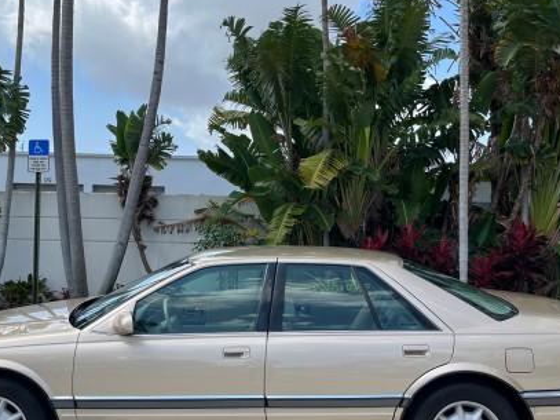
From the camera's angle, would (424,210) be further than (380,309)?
Yes

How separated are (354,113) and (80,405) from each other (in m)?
6.70

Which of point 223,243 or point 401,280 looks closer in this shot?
point 401,280

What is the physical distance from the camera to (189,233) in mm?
11984

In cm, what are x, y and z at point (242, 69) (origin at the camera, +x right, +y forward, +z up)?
(-54, 1136, 205)

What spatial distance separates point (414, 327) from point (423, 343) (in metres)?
0.13

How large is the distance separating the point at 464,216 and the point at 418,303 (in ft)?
15.2

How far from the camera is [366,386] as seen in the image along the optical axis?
472 cm

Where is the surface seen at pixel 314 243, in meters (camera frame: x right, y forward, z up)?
(0.48, 11.01, -0.46)

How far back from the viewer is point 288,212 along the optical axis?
33.5 feet

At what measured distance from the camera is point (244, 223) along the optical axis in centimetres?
1142

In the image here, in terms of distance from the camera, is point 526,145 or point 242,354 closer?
point 242,354

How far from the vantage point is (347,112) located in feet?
35.0

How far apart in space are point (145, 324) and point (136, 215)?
7.09 m

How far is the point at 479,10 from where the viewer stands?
37.1ft

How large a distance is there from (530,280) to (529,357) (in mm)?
5641

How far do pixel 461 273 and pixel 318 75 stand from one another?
10.8 feet

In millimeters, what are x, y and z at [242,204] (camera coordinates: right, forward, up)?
(-557, 11688, 83)

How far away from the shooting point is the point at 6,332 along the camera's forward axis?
16.2 ft

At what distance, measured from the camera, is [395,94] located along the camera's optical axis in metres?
10.6

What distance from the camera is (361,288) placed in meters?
4.96
